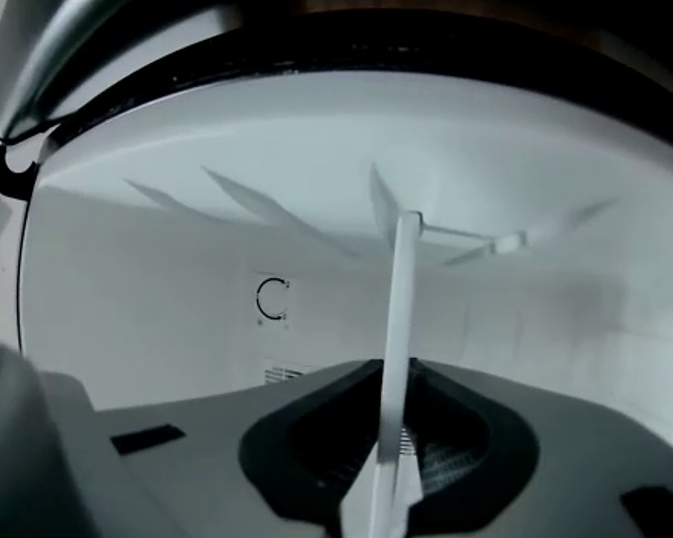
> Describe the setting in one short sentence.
It is the inside of a smooth white compartment, like that of a refrigerator.
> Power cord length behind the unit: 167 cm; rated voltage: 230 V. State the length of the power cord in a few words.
167 cm
> Which is more close to camera, the point at (540, 367) or the point at (392, 445)? Answer in a sentence.
The point at (392, 445) is nearer.
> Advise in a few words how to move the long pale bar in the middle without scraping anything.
Grip firmly, move slowly, avoid the walls.
> What's the camera depth reading for the spot at (401, 304)? Tell me briefly.
3.2 in, roughly.
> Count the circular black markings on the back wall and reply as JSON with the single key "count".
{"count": 1}
